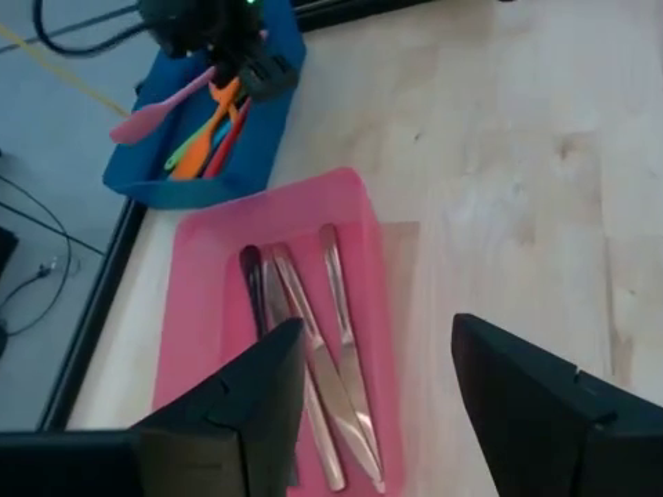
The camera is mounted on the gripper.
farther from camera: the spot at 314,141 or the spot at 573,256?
The spot at 314,141
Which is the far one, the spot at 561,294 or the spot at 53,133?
The spot at 53,133
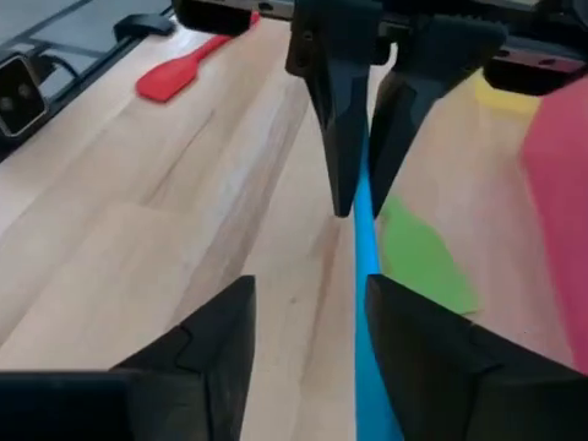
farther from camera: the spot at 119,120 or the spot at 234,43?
The spot at 234,43
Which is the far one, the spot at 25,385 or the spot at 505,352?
The spot at 505,352
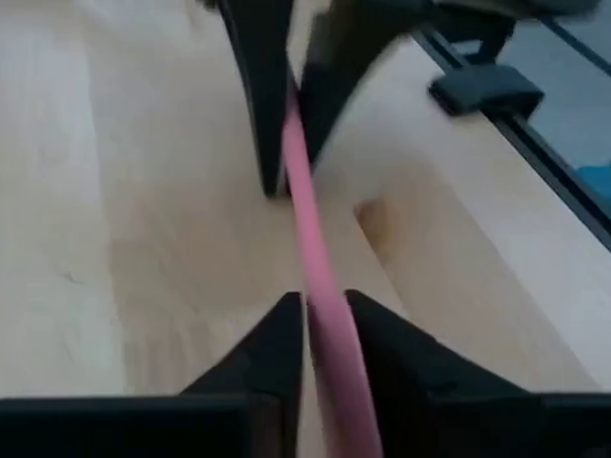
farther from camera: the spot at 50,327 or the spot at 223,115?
The spot at 223,115
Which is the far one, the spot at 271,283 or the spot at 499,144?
The spot at 499,144
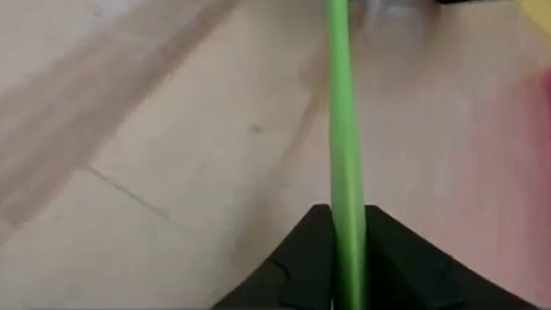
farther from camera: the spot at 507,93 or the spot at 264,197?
The spot at 507,93
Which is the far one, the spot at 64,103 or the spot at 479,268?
The spot at 479,268
